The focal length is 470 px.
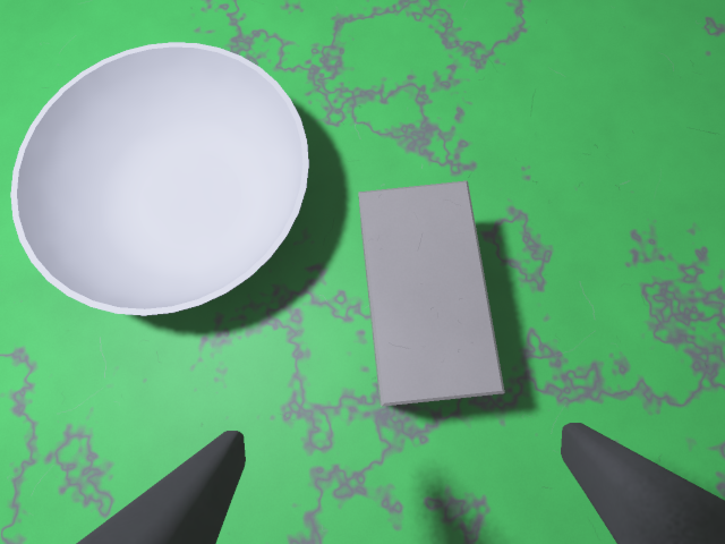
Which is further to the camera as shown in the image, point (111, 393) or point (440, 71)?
point (440, 71)

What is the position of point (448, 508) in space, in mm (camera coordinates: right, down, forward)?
(43, 118, 232)

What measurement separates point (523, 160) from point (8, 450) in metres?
0.33

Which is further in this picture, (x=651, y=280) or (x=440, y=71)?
(x=440, y=71)

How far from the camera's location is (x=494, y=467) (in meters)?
0.24

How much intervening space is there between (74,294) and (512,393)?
0.22 m

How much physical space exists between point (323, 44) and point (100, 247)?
0.18 metres

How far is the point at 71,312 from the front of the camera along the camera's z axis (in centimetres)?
26.2

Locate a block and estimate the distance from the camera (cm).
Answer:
[427,295], 20.3 cm

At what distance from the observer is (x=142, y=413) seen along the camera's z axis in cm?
24.7

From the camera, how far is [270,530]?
0.759ft

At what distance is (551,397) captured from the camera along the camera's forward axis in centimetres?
24.4

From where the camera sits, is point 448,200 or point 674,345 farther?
point 674,345

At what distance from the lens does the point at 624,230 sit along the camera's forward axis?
267mm

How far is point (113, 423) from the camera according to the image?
246 millimetres

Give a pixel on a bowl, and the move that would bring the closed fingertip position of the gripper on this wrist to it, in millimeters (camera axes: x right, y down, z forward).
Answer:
(160, 178), offset (-131, -99, 158)

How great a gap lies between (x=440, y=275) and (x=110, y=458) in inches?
7.62

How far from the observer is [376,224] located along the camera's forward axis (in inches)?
8.34

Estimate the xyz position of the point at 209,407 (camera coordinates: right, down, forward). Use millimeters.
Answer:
(-81, 72, 247)
